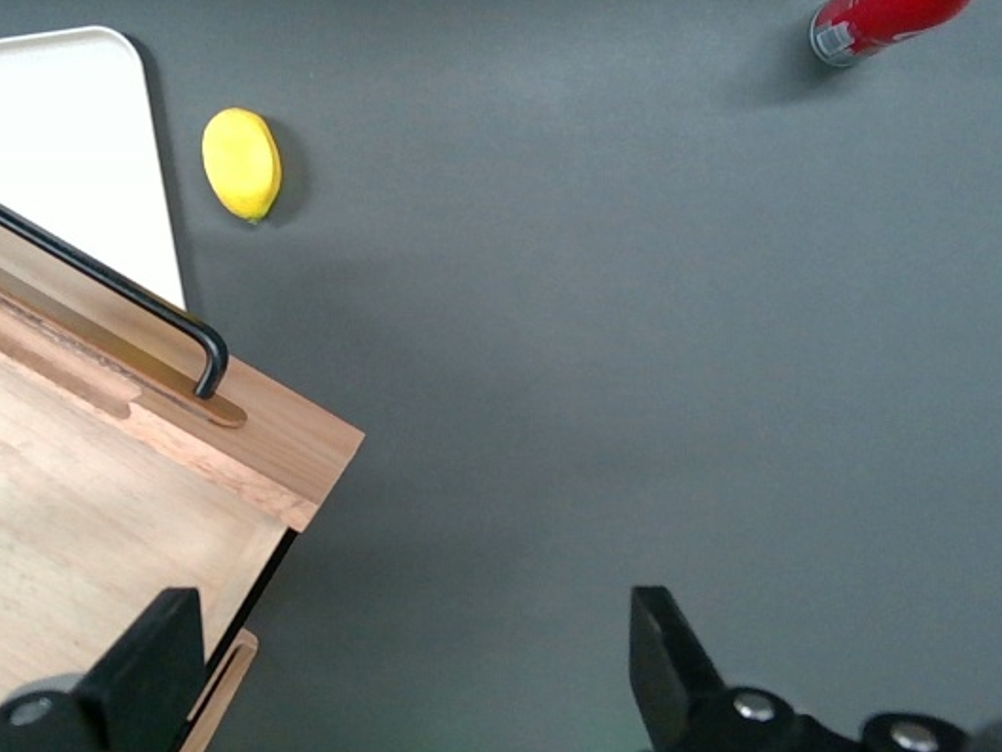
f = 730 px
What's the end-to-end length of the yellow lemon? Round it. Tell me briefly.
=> Looks like 9 cm.
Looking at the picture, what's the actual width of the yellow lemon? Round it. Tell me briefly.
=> Around 5 cm across.
